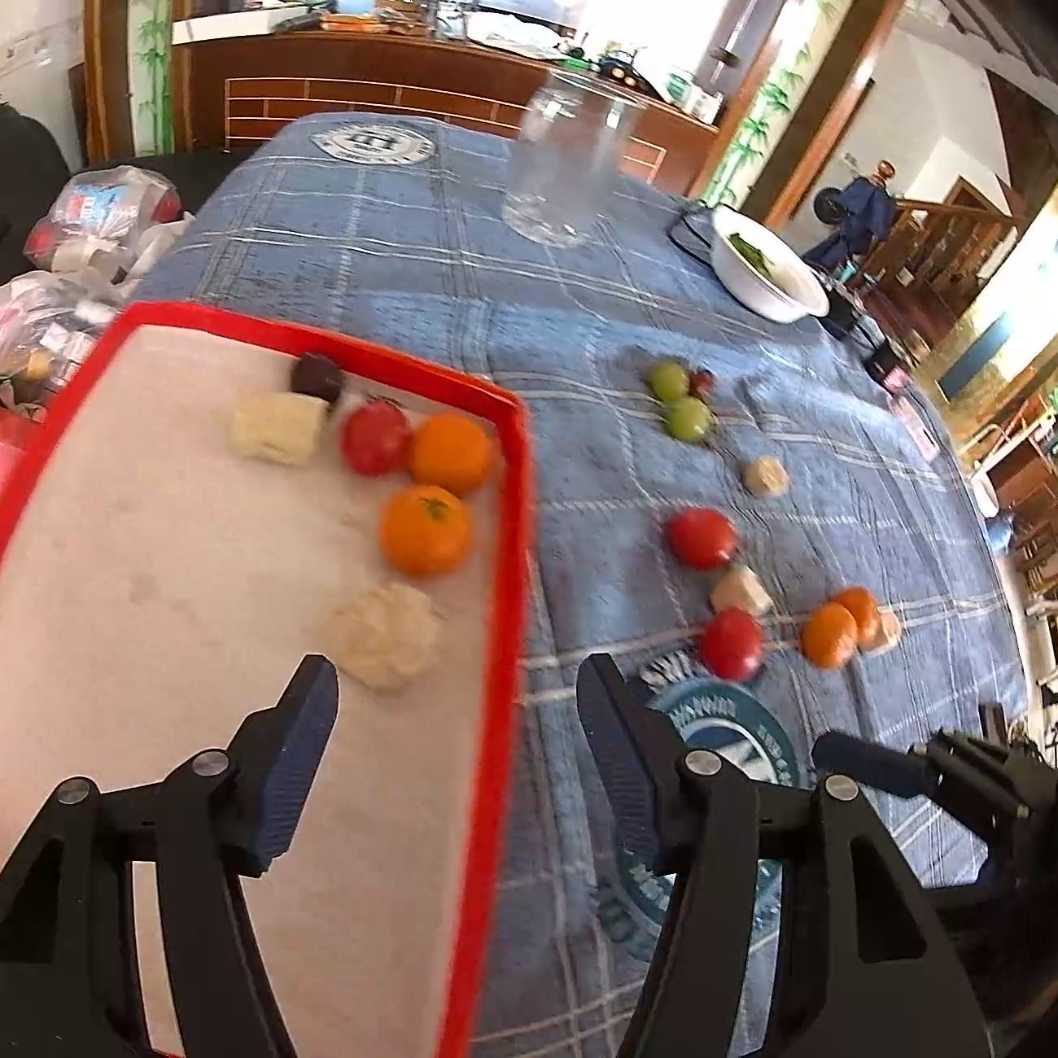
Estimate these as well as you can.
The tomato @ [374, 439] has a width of 1.1 inches.
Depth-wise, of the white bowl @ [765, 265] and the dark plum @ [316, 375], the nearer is the dark plum.
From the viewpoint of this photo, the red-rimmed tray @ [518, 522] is 7.8 inches away.
